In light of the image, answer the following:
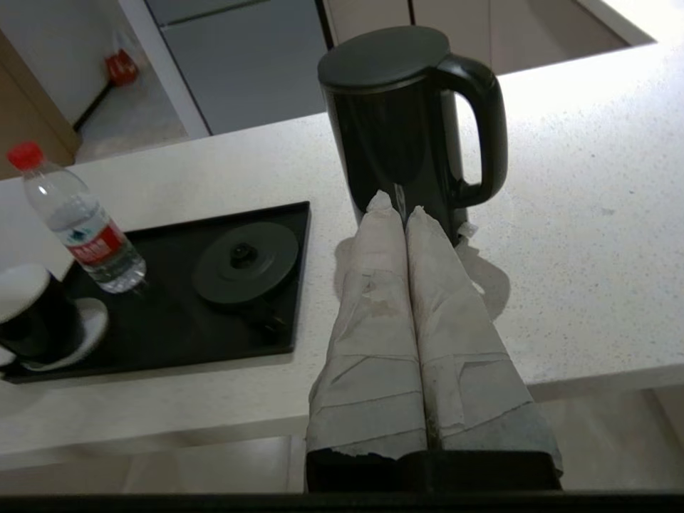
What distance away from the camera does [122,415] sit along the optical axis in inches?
18.48

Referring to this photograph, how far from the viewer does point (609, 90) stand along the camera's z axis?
2.190 ft

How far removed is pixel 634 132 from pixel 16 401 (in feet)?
2.669

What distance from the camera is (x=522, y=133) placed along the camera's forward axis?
646mm

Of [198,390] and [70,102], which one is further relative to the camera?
[70,102]

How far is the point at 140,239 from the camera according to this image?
0.663m

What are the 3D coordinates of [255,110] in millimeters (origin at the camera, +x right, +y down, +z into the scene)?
(-341, -579, 1839)

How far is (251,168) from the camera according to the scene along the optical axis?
28.45 inches

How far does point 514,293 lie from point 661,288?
13.9cm

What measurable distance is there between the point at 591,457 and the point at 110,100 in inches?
169.16

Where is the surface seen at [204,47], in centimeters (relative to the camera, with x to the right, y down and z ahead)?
(-48.7, -74.3, 164.9)

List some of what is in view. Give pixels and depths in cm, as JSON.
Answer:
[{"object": "kettle", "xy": [402, 122], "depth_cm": 37.7}]

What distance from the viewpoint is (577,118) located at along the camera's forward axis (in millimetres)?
641

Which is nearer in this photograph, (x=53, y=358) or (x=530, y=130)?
(x=53, y=358)

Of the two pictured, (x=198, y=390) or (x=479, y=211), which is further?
(x=479, y=211)

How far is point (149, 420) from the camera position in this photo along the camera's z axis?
459 millimetres

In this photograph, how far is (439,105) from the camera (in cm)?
38.1

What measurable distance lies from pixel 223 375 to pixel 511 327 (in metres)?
0.292
